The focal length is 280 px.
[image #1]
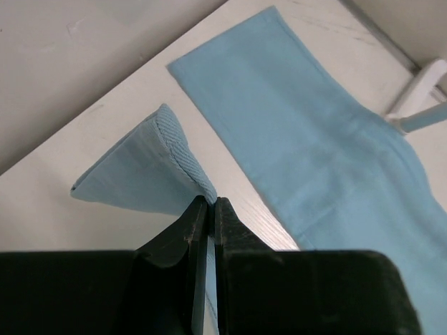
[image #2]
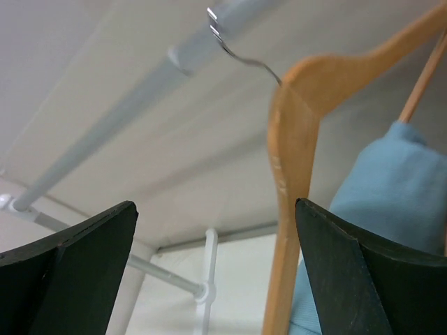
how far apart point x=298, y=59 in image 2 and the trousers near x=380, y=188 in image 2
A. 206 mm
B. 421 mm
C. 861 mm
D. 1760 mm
A.
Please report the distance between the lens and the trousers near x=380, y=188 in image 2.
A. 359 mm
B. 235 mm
B.
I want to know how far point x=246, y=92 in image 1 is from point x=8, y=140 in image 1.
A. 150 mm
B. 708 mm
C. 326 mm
C.
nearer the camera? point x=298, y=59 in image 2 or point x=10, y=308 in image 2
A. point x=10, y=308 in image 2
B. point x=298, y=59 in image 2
A.
